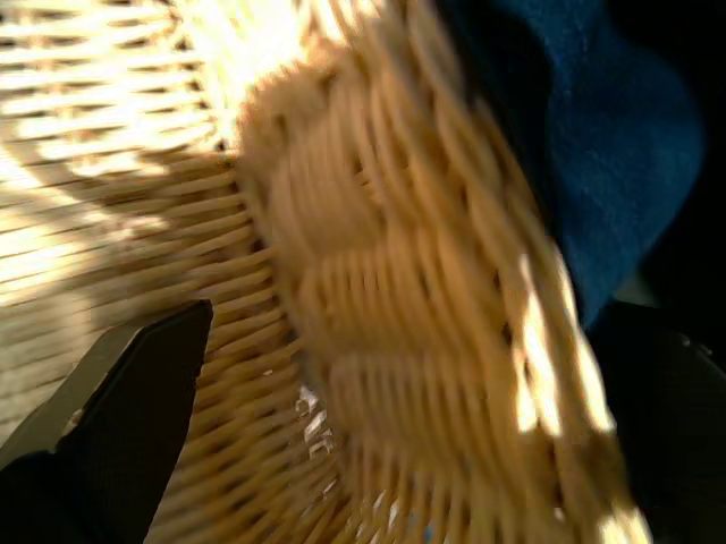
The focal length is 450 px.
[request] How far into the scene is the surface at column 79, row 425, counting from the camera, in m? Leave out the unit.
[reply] 0.065
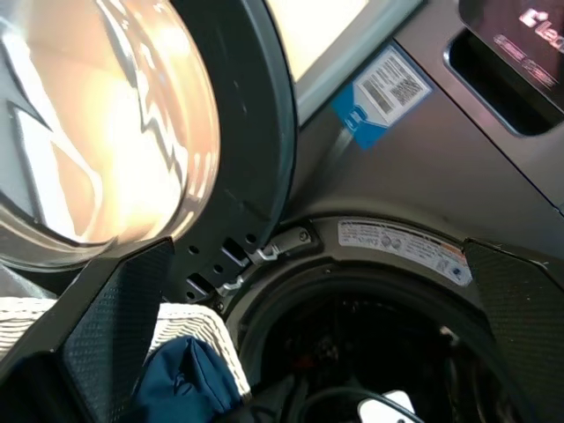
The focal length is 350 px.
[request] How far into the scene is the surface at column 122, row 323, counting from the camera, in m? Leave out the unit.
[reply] 0.080
